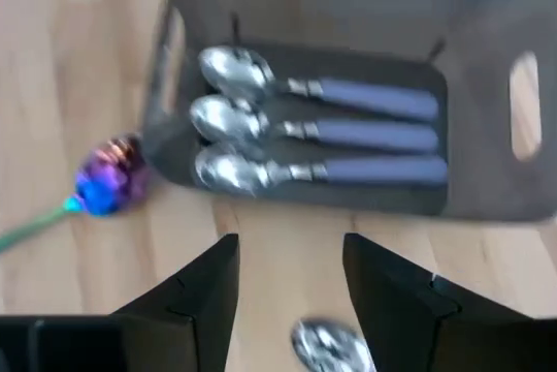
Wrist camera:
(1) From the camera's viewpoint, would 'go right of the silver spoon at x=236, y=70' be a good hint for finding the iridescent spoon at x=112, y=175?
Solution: no
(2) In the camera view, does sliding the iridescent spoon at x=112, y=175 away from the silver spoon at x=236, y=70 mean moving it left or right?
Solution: left
